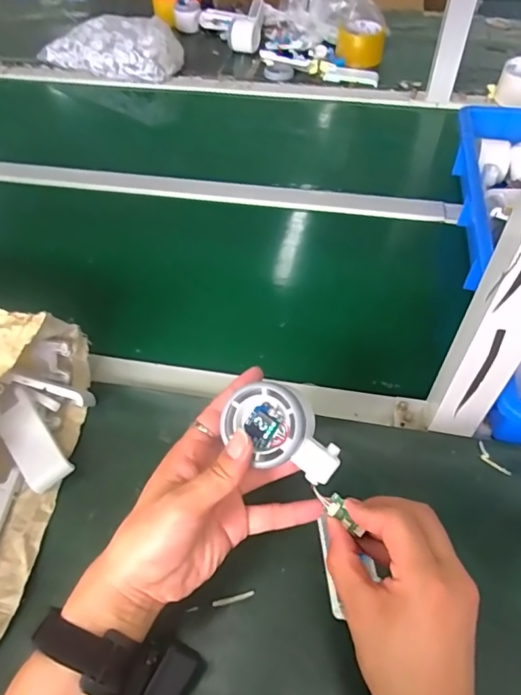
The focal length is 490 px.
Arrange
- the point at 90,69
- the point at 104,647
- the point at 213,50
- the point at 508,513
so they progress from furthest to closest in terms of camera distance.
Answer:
the point at 213,50 → the point at 90,69 → the point at 508,513 → the point at 104,647

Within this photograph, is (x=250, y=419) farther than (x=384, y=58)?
No

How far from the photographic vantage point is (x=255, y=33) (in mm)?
1067

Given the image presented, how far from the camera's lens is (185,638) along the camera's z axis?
0.37m

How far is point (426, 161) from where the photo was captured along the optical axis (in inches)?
39.94

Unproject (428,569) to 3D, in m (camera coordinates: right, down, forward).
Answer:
(0.096, 0.127, 0.277)

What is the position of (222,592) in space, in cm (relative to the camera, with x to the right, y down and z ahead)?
(-3.0, 19.4, 38.5)

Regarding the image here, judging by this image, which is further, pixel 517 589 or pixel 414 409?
pixel 414 409

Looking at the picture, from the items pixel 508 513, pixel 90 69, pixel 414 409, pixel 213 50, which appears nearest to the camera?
pixel 508 513

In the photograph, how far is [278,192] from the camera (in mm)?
799

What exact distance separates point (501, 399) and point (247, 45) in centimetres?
100.3

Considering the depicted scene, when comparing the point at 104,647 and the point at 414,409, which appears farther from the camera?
the point at 414,409

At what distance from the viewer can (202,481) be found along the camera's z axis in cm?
30.7

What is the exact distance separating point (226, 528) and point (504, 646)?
231 millimetres

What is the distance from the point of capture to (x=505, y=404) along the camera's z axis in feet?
1.32

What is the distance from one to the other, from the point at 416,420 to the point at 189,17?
1.13m

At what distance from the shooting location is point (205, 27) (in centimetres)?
116.2

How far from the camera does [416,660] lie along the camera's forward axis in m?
0.27

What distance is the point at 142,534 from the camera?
0.994 feet

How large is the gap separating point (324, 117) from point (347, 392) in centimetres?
75.7

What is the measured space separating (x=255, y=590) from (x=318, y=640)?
2.33 inches

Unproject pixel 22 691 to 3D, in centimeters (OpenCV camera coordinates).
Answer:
(-14.2, 20.5, 28.9)

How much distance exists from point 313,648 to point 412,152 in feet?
3.13
